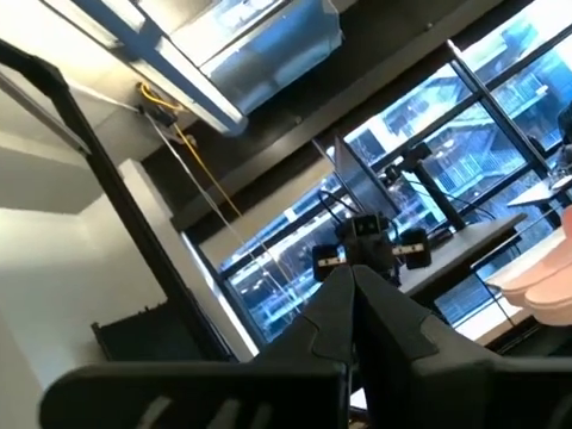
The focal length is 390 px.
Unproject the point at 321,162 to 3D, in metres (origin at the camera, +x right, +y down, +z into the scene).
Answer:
(0.349, -0.502, 3.749)

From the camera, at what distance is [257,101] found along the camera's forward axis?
3436 millimetres

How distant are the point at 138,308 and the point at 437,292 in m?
3.56

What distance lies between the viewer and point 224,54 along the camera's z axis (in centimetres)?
275.1

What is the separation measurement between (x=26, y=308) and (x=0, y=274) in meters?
0.33

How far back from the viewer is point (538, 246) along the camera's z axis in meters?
0.64

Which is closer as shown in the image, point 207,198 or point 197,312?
point 197,312

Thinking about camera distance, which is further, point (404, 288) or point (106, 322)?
point (106, 322)

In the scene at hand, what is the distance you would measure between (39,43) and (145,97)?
37.97 inches

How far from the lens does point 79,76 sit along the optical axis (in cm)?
294.2

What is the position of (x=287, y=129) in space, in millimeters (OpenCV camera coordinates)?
(26, -810, 3699)

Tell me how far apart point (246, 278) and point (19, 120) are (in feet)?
7.48

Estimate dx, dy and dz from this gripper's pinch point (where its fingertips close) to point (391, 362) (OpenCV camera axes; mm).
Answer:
(-2, 7, -41)

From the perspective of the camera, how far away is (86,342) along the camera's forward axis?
3362 millimetres

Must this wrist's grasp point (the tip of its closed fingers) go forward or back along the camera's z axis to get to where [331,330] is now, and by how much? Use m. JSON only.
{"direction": "back", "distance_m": 0.040}

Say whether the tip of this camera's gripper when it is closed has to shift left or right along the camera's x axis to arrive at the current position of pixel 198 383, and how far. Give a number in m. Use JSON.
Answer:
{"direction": "left", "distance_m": 0.028}

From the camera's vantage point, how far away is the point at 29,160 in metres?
3.41

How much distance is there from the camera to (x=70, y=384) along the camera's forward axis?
0.04m

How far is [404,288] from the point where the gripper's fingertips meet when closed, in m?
1.05

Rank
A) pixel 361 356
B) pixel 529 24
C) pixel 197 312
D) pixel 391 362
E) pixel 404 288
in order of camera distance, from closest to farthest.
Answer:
pixel 391 362 → pixel 361 356 → pixel 197 312 → pixel 404 288 → pixel 529 24

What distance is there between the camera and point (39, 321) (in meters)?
3.17

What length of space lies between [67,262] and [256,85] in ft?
7.98

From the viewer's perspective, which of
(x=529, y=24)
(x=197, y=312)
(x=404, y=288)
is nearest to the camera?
(x=197, y=312)

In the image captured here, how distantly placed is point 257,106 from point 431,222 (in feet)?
6.34

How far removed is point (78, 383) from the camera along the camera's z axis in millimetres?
37

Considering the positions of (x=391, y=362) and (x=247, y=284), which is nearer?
(x=391, y=362)

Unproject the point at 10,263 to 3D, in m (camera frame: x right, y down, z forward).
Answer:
(-2.216, 0.399, 3.304)
